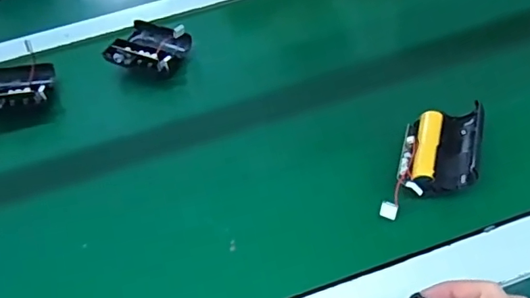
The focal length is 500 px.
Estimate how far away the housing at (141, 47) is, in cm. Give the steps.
Edge pixels: (114, 40), (188, 54)
Actual size ≈ 8.6 cm
Size in pixels = √((188 - 114)² + (54 - 40)²) = 75 px
Depth = focal length · actual size / size in pixels = 500 · 8.6 / 75 = 57.3 cm
